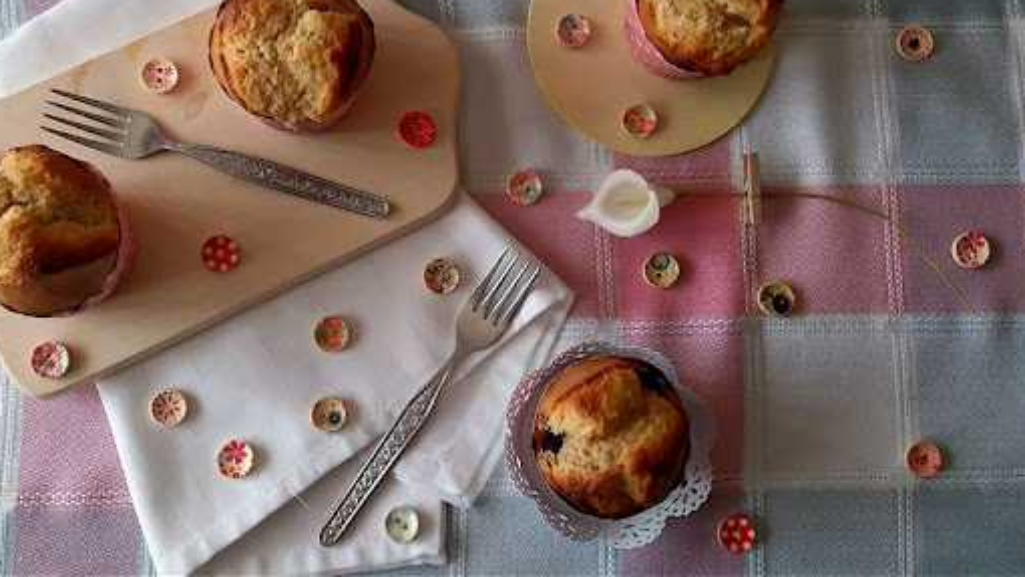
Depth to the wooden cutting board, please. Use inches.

about 28.6 inches

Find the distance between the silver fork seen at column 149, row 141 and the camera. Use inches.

about 28.5 inches

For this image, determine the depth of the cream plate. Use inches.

about 29.4 inches

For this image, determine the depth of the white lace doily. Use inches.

about 27.6 inches

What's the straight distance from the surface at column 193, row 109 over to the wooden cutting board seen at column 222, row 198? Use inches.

about 1.6 inches

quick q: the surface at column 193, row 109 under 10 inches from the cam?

no

